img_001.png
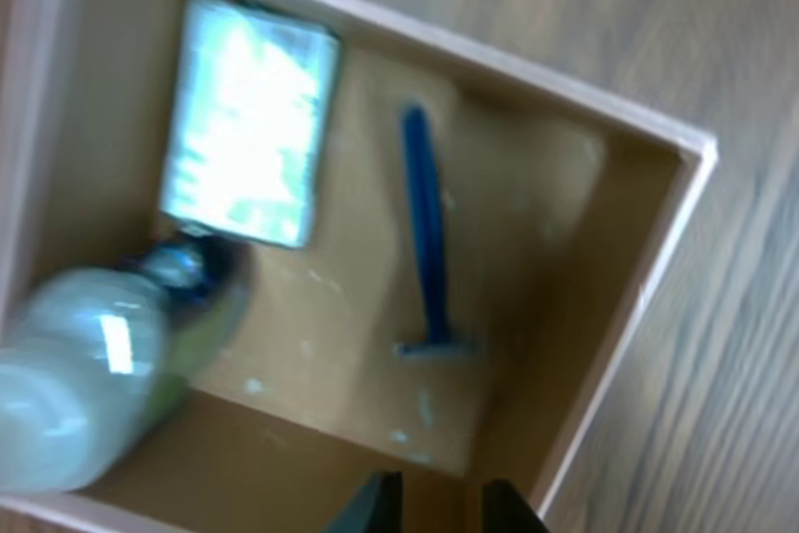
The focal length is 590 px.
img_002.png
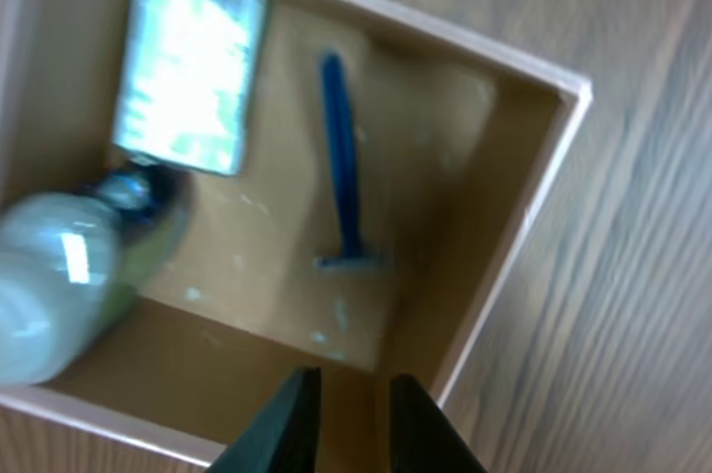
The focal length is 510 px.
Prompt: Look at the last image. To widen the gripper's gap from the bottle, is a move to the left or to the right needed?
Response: Right

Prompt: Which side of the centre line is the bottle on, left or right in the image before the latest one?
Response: Left

